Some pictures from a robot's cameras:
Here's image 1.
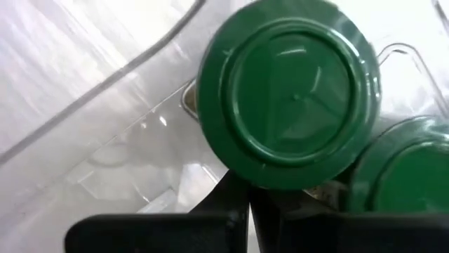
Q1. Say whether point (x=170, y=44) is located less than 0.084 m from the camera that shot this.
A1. no

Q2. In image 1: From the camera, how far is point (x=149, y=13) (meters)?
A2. about 0.148 m

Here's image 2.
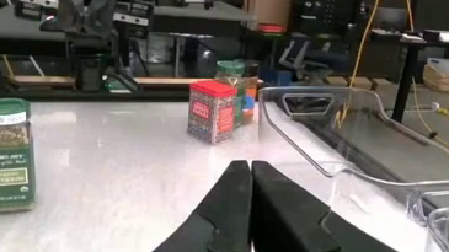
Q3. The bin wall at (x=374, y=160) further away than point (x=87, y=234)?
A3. yes

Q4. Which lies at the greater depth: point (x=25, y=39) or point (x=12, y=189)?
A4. point (x=25, y=39)

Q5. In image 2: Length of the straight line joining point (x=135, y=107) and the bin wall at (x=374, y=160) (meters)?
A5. about 0.413 m

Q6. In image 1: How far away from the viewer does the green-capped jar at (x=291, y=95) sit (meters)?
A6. about 0.074 m

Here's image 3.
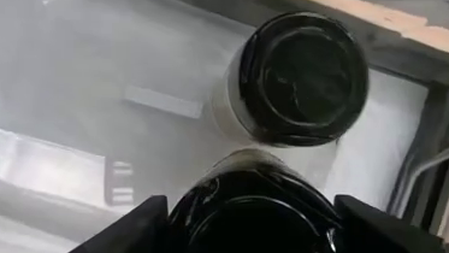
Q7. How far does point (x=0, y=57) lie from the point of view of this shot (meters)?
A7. about 0.220 m

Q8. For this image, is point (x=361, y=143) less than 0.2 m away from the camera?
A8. no

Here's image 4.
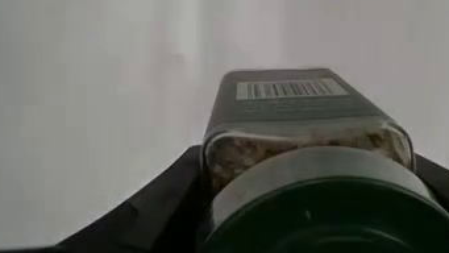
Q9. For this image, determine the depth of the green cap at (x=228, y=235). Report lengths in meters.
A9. about 0.067 m

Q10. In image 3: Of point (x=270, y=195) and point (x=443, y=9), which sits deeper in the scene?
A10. point (x=443, y=9)

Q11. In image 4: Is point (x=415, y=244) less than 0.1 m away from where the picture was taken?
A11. yes

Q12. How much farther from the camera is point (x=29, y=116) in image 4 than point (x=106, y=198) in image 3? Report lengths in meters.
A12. 0.081 m

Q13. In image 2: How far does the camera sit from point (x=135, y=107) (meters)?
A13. about 0.725 m

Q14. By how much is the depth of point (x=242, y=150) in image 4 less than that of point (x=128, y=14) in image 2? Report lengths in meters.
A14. 0.480 m

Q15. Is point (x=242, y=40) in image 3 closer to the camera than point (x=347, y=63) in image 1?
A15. no

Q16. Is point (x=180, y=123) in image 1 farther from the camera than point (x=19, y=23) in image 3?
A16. no

